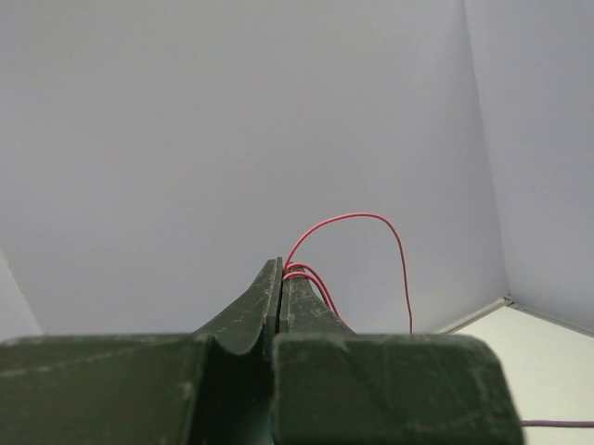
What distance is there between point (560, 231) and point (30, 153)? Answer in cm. 120.0 cm.
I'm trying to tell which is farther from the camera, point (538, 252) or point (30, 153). Point (538, 252).
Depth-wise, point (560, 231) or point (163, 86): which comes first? Point (163, 86).
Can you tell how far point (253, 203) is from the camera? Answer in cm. 81.7 cm.
